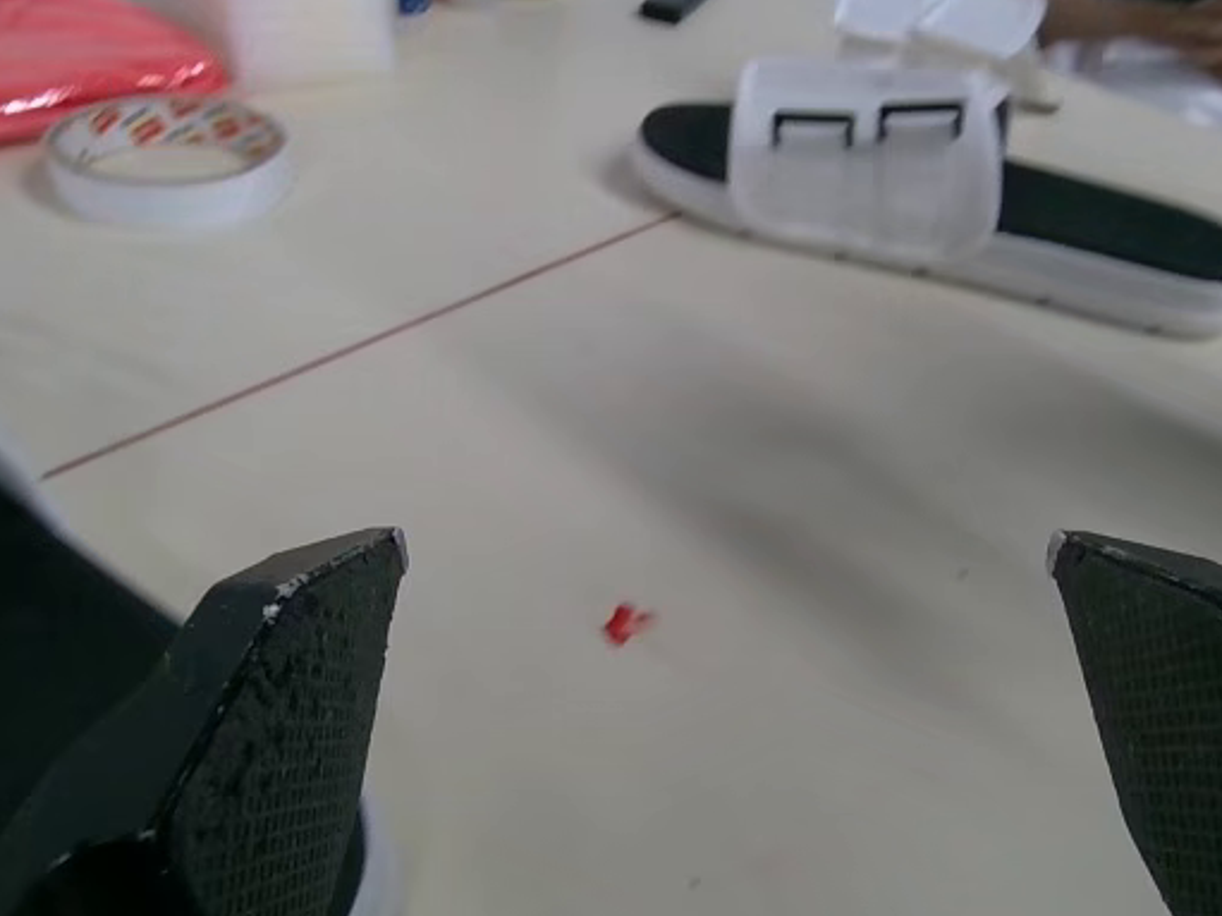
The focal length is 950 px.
[request] Next: overall length of the strap located at [869, 161]. Reply in plain English.
[reply] Looks like 4.1 inches.
[request] Compute the depth of the strap located at [869, 161] in camera coordinates. Reply in plain English.
[reply] That's 14.3 inches.
[request] Is the strap located at [869, 161] small enough across to fit a 1 inch opening? (Y/N)
[reply] N
